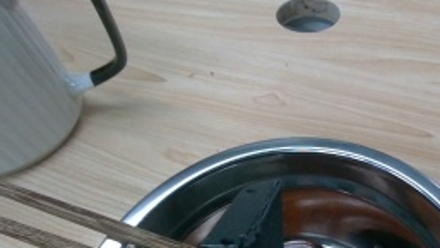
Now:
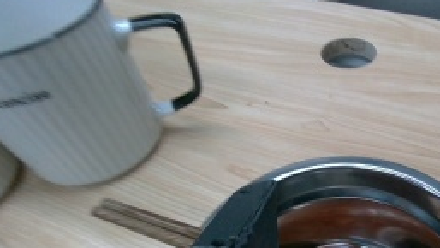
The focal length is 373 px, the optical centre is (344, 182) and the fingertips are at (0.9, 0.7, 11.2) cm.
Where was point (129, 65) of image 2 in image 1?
[21, 27]
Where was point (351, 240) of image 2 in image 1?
[310, 238]
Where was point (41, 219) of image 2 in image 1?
out of view
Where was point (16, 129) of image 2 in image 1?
out of view
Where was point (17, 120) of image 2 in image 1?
out of view
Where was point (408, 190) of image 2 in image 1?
[375, 178]
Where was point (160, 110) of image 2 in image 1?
[75, 84]
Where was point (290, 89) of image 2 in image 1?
[239, 57]
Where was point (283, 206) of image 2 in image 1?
[226, 197]
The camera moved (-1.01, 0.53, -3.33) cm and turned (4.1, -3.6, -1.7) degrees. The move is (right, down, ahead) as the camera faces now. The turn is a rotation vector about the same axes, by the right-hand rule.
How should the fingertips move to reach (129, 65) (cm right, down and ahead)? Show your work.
Same point in image 1: (21, 27)
Lens distortion: small
Without the rotation = (21, 27) rotated by (-4.1, 3.6, 1.7) degrees = (72, 56)
Parallax in x = 72 − 129 = -57 px
Pixels from centre = 72 − 344 = -272 px
Depth = (focal length × move right − pixels from centre × move ahead) / parallax = (373 × (-1.01) − (-272) × (-3.33)) / (-57) = (-376.73 − 905.76) / (-57) = -1282.49 / (-57) = 22.5 cm
Right of the camera = (x − centre x) × depth / focal length = (129 − 344) × 22.5 / 373 = -13.0 cm
Down from the camera = (y − centre y) × depth / focal length = (65 − 182) × 22.5 / 373 = -7.1 cm
Offset = (right, down, depth) − fingertips = (-13.0, -7.1, 22.5) − (0.9, 0.7, 11.2) = (-13.9, -7.8, 11.3) cm
Would the fingertips close on that exact spot? no
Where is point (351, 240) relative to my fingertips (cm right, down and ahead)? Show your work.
Same point in image 1: (310, 238)
Lens distortion: small
Without the rotation = (310, 238) rotated by (-4.1, 3.6, 1.7) degrees = (331, 265)
Parallax in y = 265 − 240 = 25 px
Pixels from centre = 265 − 182 = 83 px
Depth = (focal length × move down − pixels from centre × move ahead) / parallax = (373 × 0.53 − 83 × (-3.33)) / 25 = (197.69 − (-276.39)) / 25 = 474.08 / 25 = 19.0 cm
Right of the camera = (x − centre x) × depth / focal length = (351 − 344) × 19.0 / 373 = 0.4 cm
Down from the camera = (y − centre y) × depth / focal length = (240 − 182) × 19.0 / 373 = 3.0 cm
Offset = (right, down, depth) − fingertips = (0.4, 3.0, 19.0) − (0.9, 0.7, 11.2) = (-0.5, 2.3, 7.8) cm
Would the fingertips close on that exact spot? no
